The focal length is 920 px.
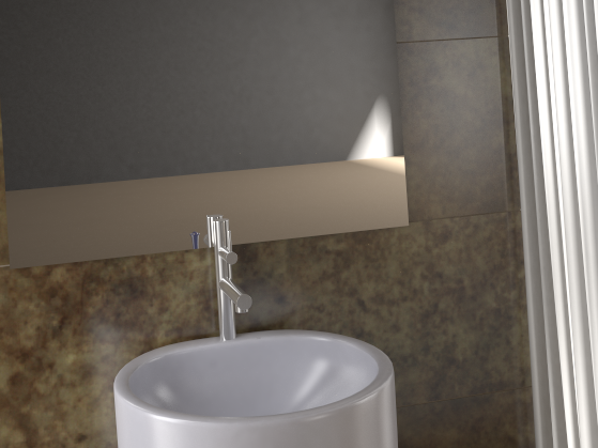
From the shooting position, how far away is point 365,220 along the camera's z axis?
6.08 feet

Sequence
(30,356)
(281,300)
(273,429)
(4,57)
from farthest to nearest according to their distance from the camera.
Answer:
1. (281,300)
2. (30,356)
3. (4,57)
4. (273,429)

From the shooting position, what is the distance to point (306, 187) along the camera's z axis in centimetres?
181

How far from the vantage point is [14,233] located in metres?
1.66

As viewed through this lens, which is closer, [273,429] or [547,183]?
[273,429]

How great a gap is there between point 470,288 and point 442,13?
21.9 inches

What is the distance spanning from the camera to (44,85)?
1.63m

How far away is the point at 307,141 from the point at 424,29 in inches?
13.1

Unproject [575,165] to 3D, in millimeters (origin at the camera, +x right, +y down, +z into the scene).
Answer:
(558, -123, 1933)

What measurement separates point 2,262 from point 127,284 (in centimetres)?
23

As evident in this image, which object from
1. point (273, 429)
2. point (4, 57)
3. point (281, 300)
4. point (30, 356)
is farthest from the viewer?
point (281, 300)

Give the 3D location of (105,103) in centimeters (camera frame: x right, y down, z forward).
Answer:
(-35, -22, 167)

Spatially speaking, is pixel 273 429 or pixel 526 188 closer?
pixel 273 429

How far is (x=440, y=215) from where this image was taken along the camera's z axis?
6.26 feet

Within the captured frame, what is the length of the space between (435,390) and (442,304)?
170mm

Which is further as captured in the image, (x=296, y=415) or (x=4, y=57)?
(x=4, y=57)

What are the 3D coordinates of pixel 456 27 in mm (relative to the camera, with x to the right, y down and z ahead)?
(320, -396, 1862)

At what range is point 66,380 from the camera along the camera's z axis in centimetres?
174

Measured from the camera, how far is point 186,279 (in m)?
1.77

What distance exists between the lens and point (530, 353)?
1.99m

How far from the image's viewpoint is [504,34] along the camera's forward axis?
1895mm

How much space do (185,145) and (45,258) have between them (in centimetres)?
32

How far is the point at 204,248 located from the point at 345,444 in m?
0.49
